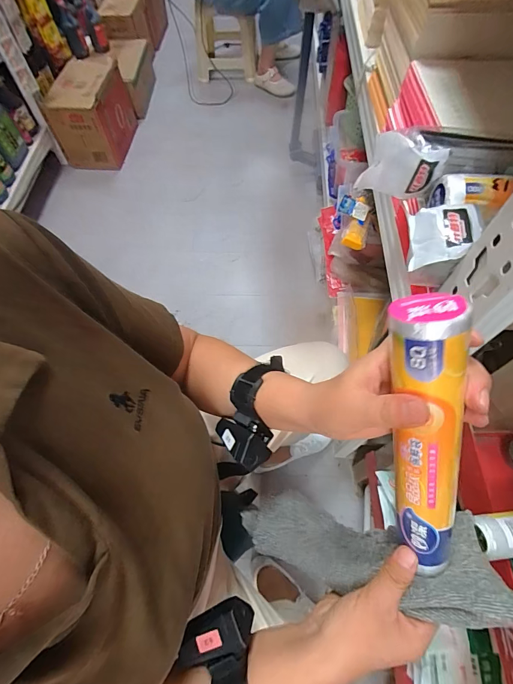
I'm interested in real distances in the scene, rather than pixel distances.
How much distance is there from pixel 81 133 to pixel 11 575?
1561mm

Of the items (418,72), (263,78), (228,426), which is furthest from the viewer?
(263,78)

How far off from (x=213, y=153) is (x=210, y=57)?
0.53 metres

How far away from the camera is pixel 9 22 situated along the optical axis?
0.98 m

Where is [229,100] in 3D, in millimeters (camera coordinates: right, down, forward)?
(-134, -1186, 1711)

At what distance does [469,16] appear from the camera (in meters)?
0.47

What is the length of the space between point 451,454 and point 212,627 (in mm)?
254

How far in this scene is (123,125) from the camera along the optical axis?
1414 mm

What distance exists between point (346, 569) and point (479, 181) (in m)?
0.42

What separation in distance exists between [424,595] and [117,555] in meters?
0.25

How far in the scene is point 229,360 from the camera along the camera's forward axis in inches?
15.27

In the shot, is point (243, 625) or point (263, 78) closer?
point (243, 625)

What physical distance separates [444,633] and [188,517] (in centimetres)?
49.4

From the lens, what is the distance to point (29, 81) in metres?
1.10

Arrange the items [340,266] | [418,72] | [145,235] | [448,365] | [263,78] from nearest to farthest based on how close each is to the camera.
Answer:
[448,365]
[418,72]
[340,266]
[145,235]
[263,78]

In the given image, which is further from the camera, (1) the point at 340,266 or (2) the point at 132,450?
(1) the point at 340,266

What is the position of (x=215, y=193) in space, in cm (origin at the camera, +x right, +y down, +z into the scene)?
(-18.1, -65.8, 153.6)

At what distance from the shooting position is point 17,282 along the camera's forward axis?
21.4 centimetres

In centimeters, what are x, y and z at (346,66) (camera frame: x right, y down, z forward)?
(30.2, -92.1, 116.4)

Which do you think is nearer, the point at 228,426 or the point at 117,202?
the point at 228,426

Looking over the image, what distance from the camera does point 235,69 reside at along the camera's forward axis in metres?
1.78

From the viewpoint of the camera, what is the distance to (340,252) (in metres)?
0.94

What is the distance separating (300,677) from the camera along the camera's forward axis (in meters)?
0.28
